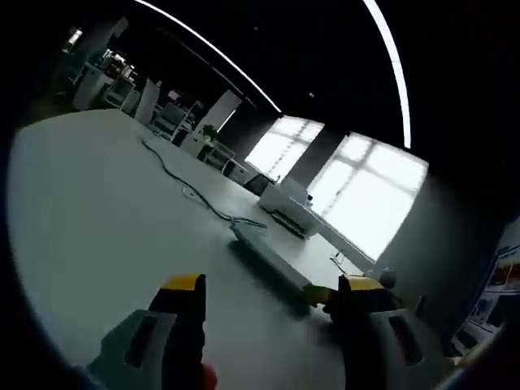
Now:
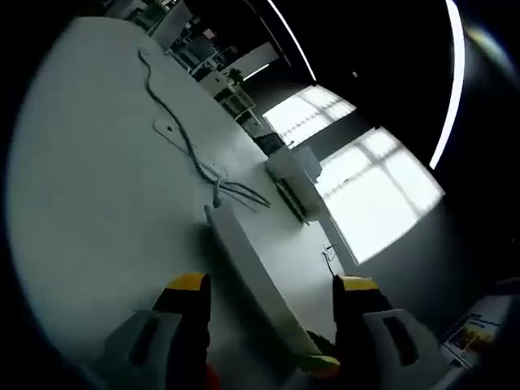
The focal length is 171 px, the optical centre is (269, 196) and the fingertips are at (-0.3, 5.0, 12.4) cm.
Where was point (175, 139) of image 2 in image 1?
[198, 200]
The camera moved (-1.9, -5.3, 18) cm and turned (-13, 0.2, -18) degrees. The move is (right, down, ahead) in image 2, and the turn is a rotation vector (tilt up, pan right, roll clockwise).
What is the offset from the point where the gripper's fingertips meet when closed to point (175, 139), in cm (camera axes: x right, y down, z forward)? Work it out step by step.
Same point in image 1: (198, 200)
Lens distortion: too large to triangulate
Depth ~ 23.3 cm
Right of the camera ~ -15.1 cm
Down from the camera ~ -9.2 cm
Offset = (right, down, depth) - fingertips = (-15.1, -9.2, 23.3) - (-0.3, 5.0, 12.4) = (-14.8, -14.2, 10.9) cm
Is that point where the fingertips would close? no
